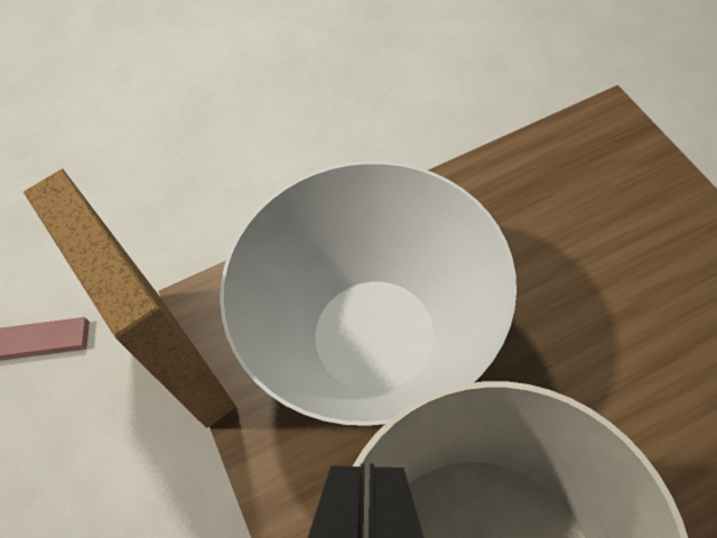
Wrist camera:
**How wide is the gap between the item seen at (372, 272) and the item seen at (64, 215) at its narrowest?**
1.3 centimetres

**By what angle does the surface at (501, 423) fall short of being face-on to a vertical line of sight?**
89 deg

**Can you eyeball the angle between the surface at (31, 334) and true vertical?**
90 deg

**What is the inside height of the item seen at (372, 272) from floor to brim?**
5.4 centimetres

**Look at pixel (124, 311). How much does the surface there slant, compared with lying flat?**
0 deg

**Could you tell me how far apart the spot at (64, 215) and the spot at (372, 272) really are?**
14.0 centimetres

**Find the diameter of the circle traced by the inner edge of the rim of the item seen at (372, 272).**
11.2 centimetres

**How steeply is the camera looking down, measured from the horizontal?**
61 deg

